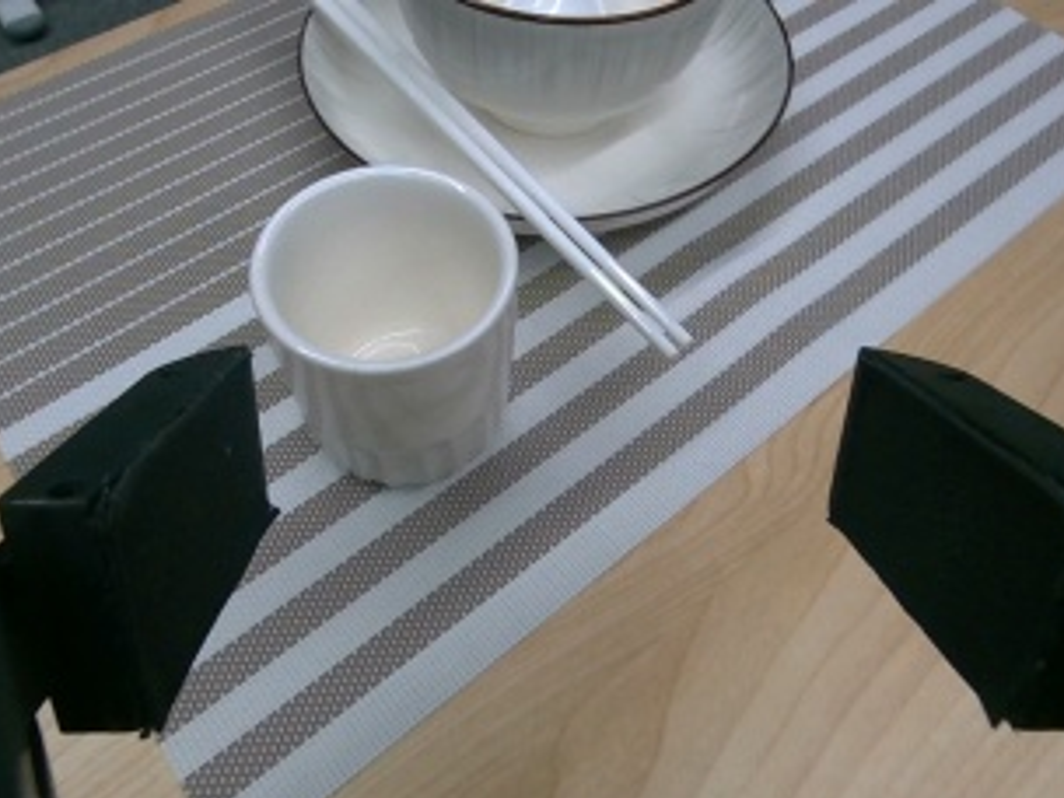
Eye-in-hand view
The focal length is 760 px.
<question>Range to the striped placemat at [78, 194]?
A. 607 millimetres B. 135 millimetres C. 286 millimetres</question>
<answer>C. 286 millimetres</answer>
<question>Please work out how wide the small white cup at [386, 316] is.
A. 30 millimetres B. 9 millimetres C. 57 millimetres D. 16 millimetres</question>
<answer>C. 57 millimetres</answer>
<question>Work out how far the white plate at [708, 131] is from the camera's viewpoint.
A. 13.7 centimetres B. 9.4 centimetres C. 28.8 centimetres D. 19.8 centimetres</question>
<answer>C. 28.8 centimetres</answer>
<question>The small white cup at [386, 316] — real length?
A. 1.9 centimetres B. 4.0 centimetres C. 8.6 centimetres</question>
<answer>C. 8.6 centimetres</answer>
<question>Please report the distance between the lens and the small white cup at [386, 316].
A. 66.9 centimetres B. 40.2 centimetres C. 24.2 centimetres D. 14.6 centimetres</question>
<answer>C. 24.2 centimetres</answer>
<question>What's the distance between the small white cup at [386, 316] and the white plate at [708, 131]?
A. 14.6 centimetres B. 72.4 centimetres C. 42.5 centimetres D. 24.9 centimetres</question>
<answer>A. 14.6 centimetres</answer>
